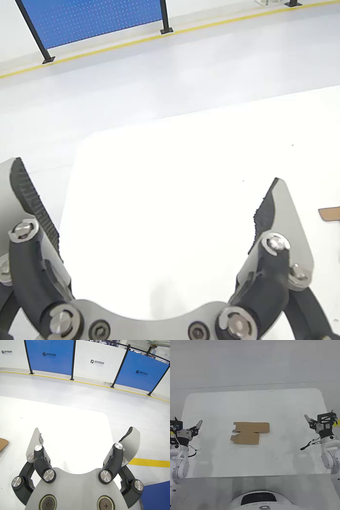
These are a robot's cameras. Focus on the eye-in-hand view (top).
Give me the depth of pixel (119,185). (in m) Approximately 0.369 m.
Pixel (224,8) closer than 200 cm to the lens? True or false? False
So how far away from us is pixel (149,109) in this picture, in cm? About 172.0 cm.
